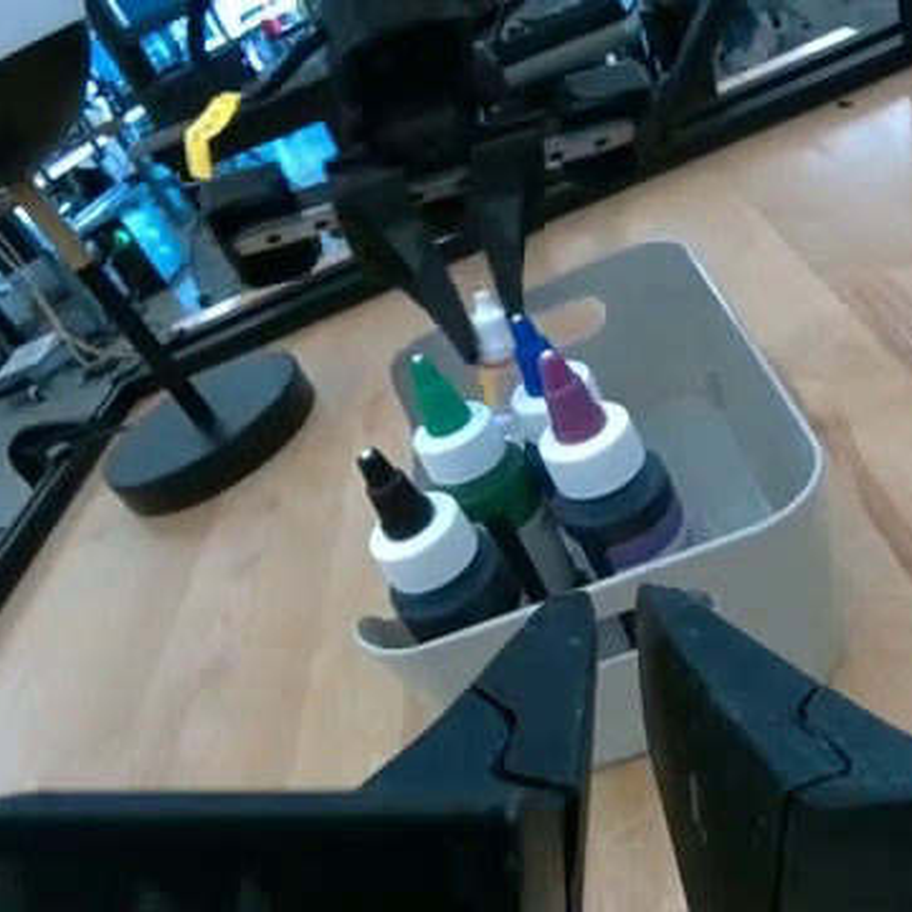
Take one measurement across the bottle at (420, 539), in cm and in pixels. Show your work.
Real span: about 2.8 cm
Endpoints: (376, 561), (465, 517)
Span in the image = sqrt((465 - 376)^2 + (561 - 517)^2) = 99 px
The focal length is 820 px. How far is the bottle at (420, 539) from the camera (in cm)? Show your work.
Depth = focal length * real span / span in the image = 820 * 2.8 / 99 = 23.2 cm
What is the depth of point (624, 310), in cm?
37.8
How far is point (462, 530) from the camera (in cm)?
23.9
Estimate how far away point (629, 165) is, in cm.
35.4
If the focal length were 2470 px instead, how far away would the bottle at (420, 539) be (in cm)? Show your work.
Depth = focal length * real span / span in the image = 2470 * 2.8 / 99 = 69.9 cm
